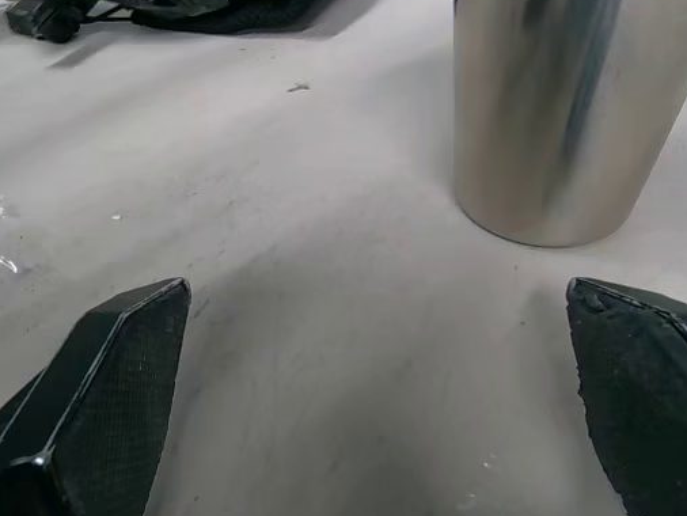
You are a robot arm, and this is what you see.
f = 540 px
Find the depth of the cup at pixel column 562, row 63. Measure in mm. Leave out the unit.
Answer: 99
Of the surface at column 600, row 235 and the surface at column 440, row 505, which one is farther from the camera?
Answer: surface at column 600, row 235
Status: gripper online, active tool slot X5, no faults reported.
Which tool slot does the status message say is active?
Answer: Slot X5
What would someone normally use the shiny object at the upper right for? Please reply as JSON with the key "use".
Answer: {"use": "holding drinks or other contents"}
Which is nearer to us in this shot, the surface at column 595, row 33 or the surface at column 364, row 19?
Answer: surface at column 595, row 33
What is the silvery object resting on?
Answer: It is standing on a pale, slightly marked flat surface.
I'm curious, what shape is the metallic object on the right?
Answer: It is roughly cylindrical, narrowing slightly towards its base.
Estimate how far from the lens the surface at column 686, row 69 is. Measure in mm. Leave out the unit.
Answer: 102
